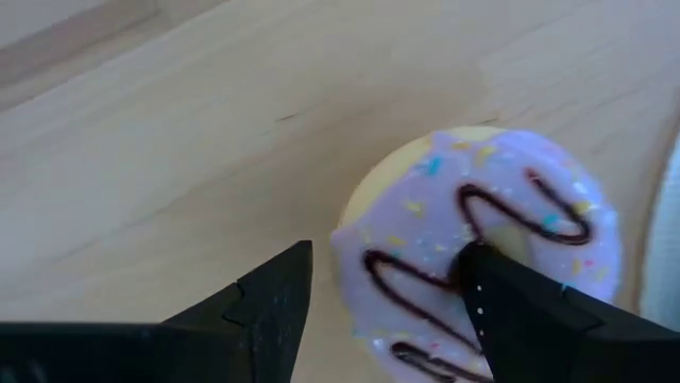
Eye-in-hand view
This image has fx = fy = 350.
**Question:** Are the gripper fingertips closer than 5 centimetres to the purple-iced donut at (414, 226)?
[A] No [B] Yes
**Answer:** [B] Yes

